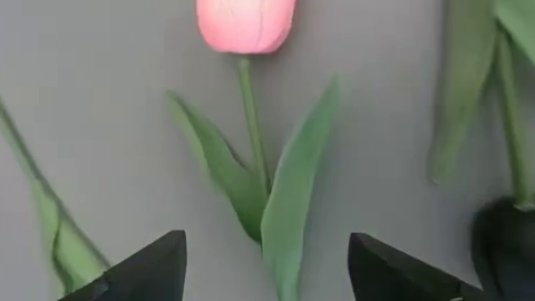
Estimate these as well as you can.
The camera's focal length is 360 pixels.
- how should the end effector move to reach the pink tulip at pixel (249,11), relative to itself
(A) left: 0.7 cm / up: 6.7 cm / forward: 3.5 cm
(B) left: 0.7 cm / down: 6.7 cm / forward: 3.5 cm
- (A)
